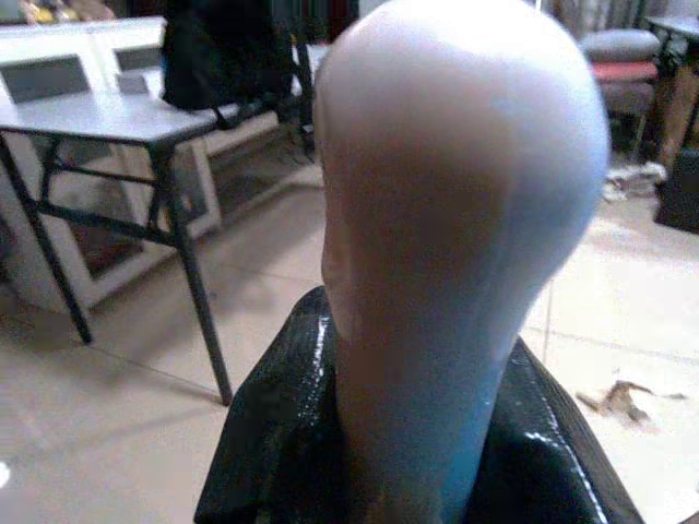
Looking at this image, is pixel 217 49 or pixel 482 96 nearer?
pixel 482 96

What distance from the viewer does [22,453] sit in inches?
38.29

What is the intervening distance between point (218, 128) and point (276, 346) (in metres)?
0.839

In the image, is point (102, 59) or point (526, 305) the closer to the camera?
point (526, 305)

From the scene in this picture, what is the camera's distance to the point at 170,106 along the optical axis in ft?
3.139

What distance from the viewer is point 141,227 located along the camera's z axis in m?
0.911

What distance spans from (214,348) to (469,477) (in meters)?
0.989

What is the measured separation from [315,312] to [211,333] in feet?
3.121

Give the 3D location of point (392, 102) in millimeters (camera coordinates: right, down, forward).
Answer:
(4, -17, 46)

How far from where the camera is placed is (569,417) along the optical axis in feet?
0.196

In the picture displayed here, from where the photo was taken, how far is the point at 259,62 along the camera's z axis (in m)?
0.870

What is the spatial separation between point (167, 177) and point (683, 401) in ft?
3.916

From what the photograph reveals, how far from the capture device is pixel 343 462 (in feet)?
0.202

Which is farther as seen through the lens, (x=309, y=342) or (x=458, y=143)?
(x=309, y=342)

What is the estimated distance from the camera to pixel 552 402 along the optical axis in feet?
0.197

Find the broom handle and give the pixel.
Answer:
(460, 217)

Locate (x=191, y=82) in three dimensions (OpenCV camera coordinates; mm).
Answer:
(-315, -350, 864)

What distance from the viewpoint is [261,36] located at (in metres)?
0.842
